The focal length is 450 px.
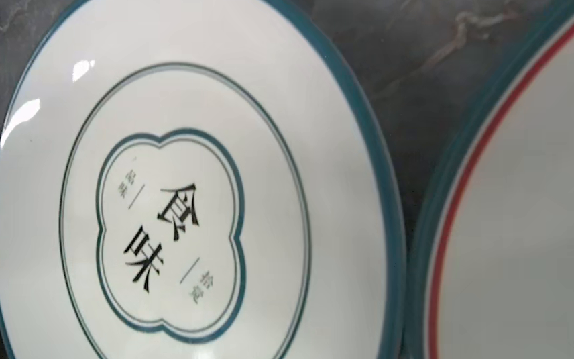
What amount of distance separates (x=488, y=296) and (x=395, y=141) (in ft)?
0.159

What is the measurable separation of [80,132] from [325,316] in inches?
5.47

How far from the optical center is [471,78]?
14.3cm

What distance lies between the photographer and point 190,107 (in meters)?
0.179

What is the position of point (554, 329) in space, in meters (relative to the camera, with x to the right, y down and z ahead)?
(0.063, 0.034, 0.129)

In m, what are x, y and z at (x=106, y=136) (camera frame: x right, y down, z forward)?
(-0.085, -0.019, 0.199)

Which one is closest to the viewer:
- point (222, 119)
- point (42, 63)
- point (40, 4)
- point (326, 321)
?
point (326, 321)

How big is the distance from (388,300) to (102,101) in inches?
5.71

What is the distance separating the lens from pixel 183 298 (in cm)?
18.3

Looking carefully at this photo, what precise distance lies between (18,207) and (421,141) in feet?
0.625

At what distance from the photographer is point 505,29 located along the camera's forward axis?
0.458ft

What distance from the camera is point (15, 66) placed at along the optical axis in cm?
23.6

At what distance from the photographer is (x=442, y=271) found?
0.130m

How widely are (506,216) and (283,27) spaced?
78mm

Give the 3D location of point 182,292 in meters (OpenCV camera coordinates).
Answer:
(-0.044, 0.044, 0.183)

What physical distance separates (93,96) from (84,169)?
0.035m

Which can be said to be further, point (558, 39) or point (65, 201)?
point (65, 201)

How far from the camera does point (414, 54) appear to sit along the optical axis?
149 mm

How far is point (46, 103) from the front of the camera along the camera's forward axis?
0.202 meters

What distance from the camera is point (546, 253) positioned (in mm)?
128

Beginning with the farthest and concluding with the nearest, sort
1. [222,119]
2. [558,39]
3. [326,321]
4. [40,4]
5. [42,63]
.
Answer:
[40,4] → [42,63] → [222,119] → [326,321] → [558,39]

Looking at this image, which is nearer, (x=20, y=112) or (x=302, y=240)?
(x=302, y=240)

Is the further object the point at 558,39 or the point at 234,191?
the point at 234,191
